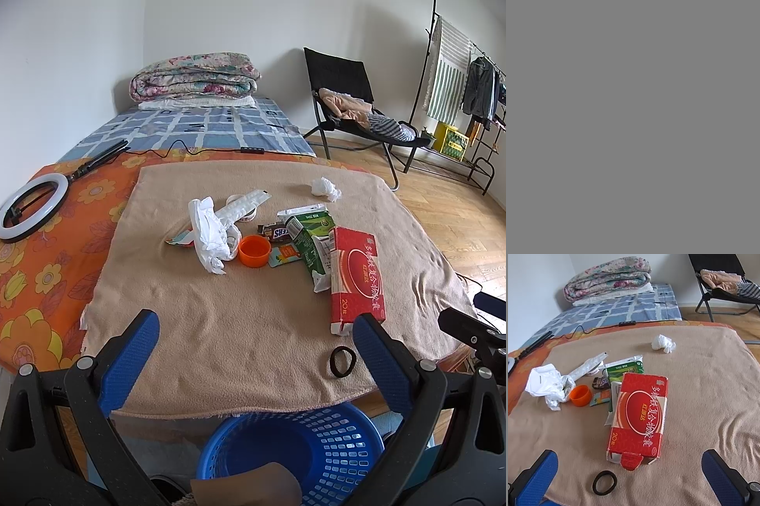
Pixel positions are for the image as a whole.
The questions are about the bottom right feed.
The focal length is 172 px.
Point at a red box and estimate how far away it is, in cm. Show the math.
Position in the image: (637, 415)
Endpoints: (613, 419), (664, 426)
Size in the image = √((664 − 613)² + (426 − 419)²) = 51 px
Physical size ≈ 7.6 cm
Depth = focal length × physical size / size in the image = 172 × 7.6 / 51 = 25.6 cm
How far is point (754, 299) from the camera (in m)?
0.658
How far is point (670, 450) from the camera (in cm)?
24.9
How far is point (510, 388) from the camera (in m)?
0.497
